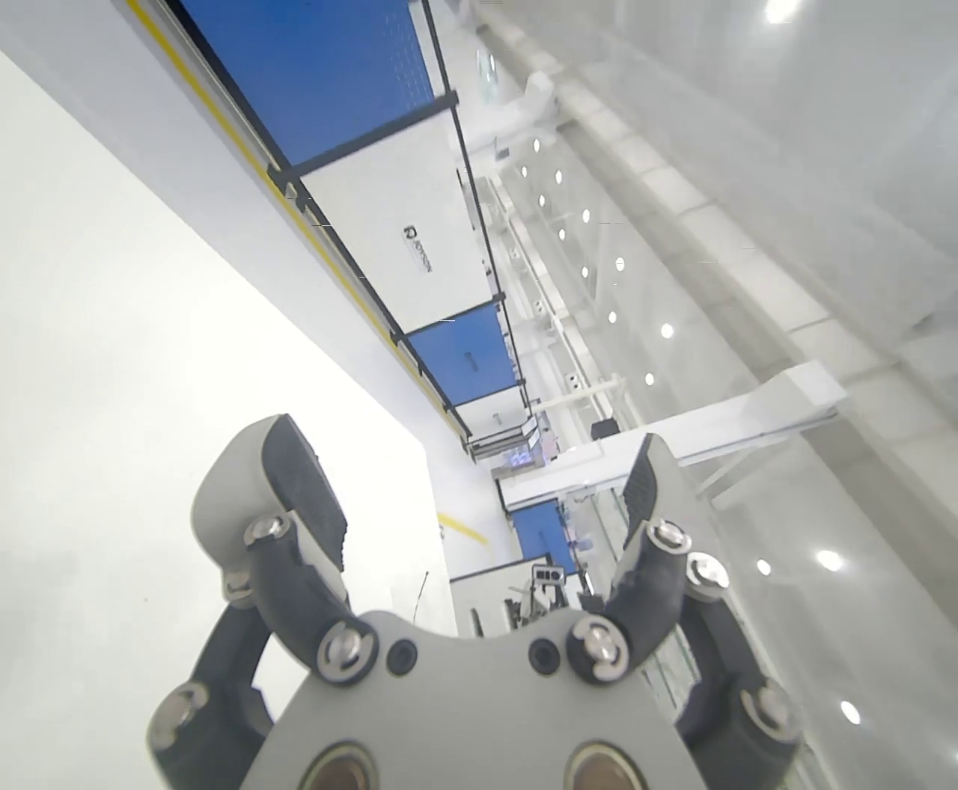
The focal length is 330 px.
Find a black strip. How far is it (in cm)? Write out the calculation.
Position in the image: (444, 102)
Opposite edges: (282, 178), (457, 96)
Size in pixels = sqrt((457 - 282)**2 + (178 - 96)**2) = 193 px
True size ~ 82.1 cm
Distance from the camera = focal length * true size / size in pixels = 330 * 82.1 / 193 = 140.4 cm
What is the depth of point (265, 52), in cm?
117.5
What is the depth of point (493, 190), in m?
5.567
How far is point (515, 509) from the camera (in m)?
3.768
